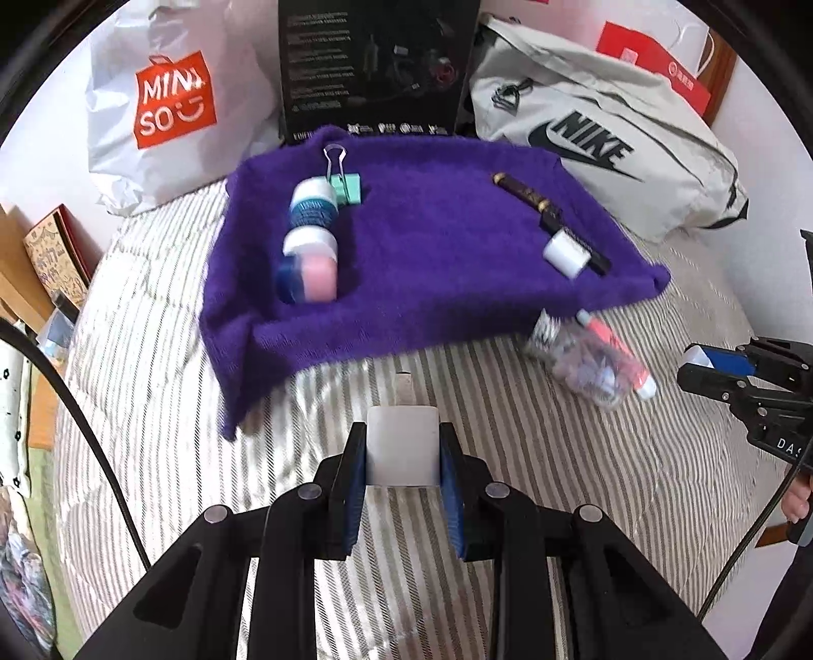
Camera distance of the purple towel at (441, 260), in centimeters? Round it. 22 centimeters
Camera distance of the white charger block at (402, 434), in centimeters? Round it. 10 centimeters
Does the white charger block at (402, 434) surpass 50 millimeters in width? No
